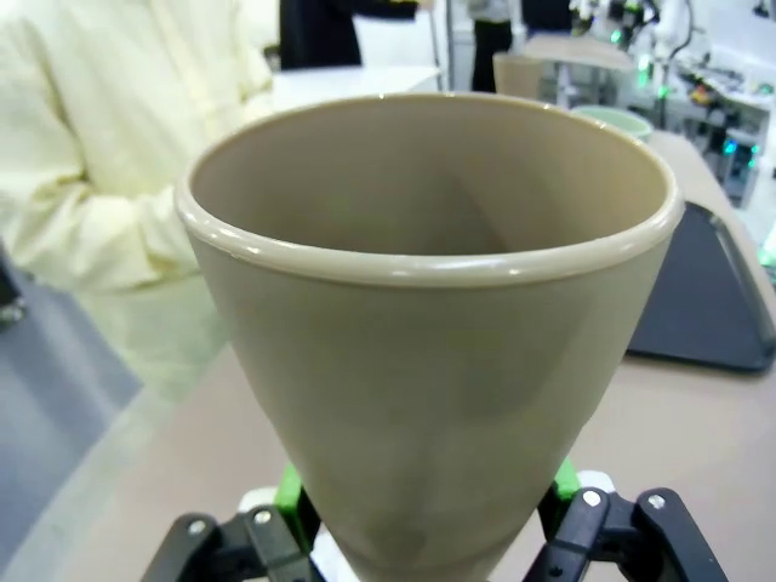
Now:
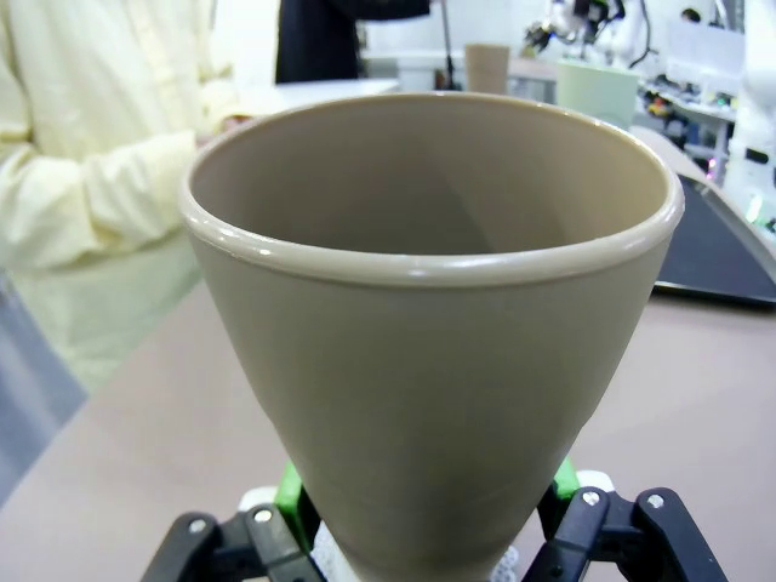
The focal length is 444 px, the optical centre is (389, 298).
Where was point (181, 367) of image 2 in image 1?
[236, 405]
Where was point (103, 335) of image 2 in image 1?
[161, 342]
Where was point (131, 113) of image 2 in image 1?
[177, 152]
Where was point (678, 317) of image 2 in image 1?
[653, 377]
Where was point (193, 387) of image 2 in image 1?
[246, 424]
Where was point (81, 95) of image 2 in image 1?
[128, 138]
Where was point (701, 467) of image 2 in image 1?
hidden
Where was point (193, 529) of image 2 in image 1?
on the gripper
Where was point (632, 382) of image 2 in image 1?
[591, 442]
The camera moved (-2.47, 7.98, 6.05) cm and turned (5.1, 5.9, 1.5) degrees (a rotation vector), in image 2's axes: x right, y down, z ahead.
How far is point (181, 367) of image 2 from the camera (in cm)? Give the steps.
Same point in image 1: (236, 405)
Lens distortion: too large to triangulate
Depth ≈ 27.1 cm
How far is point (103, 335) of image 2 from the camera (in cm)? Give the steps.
Same point in image 1: (161, 342)
Lens distortion: too large to triangulate
Depth ≈ 50.0 cm
